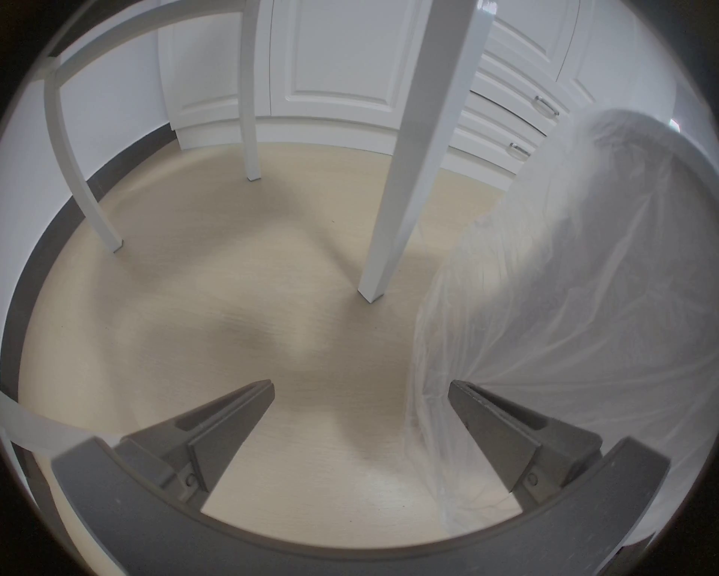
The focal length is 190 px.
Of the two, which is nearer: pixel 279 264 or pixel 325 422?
pixel 325 422

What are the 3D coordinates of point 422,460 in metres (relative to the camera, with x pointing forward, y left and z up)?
(0.144, -0.061, -0.163)

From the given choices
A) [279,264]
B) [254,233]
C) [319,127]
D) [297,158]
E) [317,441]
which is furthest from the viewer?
[319,127]

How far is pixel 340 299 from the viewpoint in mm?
225

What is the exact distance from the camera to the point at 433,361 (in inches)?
7.96

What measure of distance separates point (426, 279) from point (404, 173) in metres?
0.179

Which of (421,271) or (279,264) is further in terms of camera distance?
(421,271)

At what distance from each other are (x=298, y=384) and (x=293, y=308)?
0.081 metres

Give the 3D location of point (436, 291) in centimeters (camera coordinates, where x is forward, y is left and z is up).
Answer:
(25.9, -10.8, -0.2)

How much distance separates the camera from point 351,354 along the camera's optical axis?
0.193m

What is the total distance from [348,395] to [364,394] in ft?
0.051

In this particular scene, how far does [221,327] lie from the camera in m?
0.183

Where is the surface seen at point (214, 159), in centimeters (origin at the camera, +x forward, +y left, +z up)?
(41.1, 41.2, 37.3)

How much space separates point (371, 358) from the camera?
194 millimetres

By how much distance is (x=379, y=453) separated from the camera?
0.476 ft

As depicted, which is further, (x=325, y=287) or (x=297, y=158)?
(x=297, y=158)

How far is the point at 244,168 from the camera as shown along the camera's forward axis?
386 millimetres

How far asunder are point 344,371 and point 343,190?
33.9cm

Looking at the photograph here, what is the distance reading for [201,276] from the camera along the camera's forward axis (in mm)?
211

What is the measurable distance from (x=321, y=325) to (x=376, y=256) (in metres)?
0.093

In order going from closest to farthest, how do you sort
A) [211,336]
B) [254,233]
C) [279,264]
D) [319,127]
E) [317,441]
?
[317,441] → [211,336] → [279,264] → [254,233] → [319,127]

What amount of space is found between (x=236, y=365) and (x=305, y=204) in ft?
0.902
